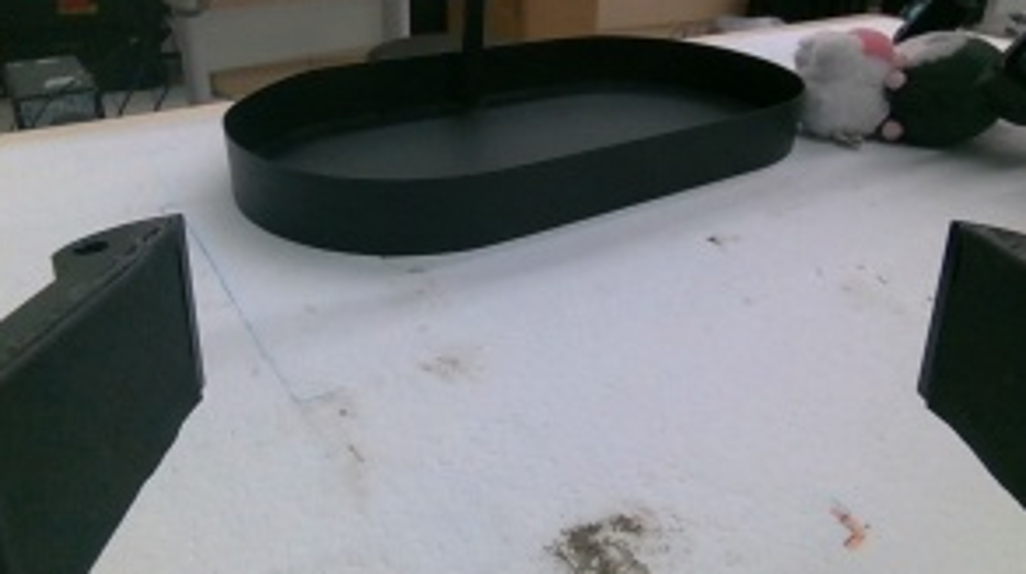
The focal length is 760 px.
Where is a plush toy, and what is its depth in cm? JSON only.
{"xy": [922, 92], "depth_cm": 37.6}
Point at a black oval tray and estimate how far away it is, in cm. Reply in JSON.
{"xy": [460, 148], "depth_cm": 37.1}
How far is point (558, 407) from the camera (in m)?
0.20
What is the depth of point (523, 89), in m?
0.45
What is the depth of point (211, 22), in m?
1.76
